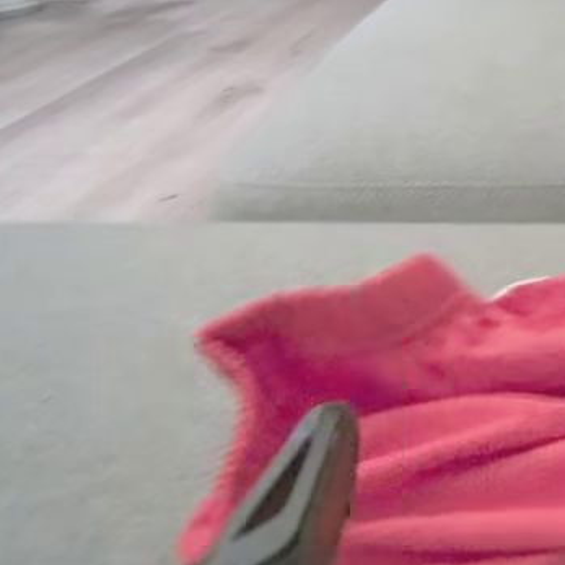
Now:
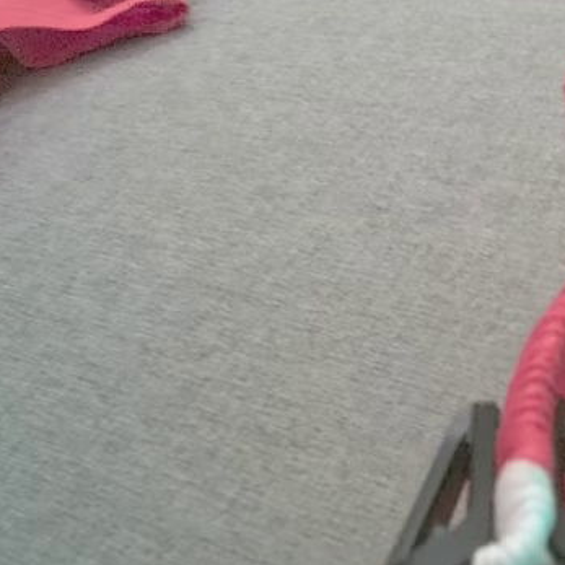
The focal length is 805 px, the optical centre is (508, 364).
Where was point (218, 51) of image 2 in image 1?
out of view
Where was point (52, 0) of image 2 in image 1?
out of view
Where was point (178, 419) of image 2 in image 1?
out of view
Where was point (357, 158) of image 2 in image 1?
out of view
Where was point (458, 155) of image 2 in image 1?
out of view
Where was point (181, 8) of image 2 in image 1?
out of view
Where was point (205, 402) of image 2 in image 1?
out of view
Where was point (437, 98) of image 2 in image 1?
out of view
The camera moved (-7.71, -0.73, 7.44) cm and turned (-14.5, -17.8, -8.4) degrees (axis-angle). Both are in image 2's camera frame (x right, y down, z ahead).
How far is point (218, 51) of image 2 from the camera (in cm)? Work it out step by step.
Same point in image 1: out of view, so can't triangulate
Depth by eye ~ 28.3 cm
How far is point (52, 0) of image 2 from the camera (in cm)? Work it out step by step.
Same point in image 1: out of view, so can't triangulate
Depth by eye ~ 29.7 cm
